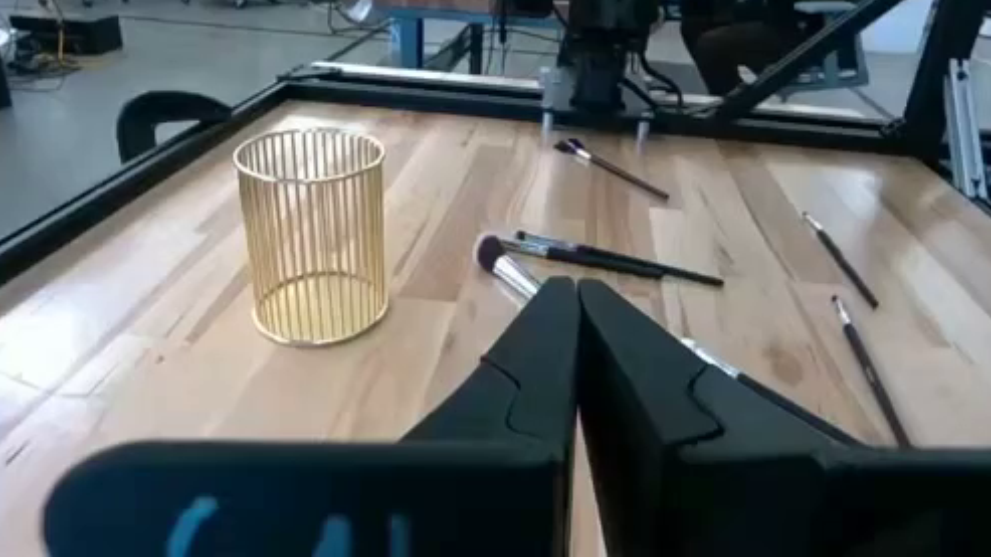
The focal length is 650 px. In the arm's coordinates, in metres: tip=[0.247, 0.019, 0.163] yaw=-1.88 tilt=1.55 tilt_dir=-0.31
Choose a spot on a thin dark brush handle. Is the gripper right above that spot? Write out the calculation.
Thin dark brush handle: at (849, 328)
Where the gripper would land: below the image
Error right in the image ≈ 0.201 m
Error up in the image ≈ 0.256 m
Image right, in the arm's axes = (cos(yaw), sin(yaw)) = (cos(-1.88), sin(-1.88)) = (-0.304, -0.953)
Image up, in the arm's axes = (-sin(yaw), cos(yaw)) = (0.953, -0.304)
Move = error right * image right + error up * image up = 0.201 * (-0.304, -0.953) + 0.256 * (0.953, -0.304) = (0.183, -0.269) m
Target = tip + move = (0.247, 0.019) + (0.183, -0.269) = (0.430, -0.250) m
Distance to move = sqrt(0.183^2 + (-0.269)^2) = 0.325 m
Lined up (within 0.02 m)? 0.325 >= 0.02, so no
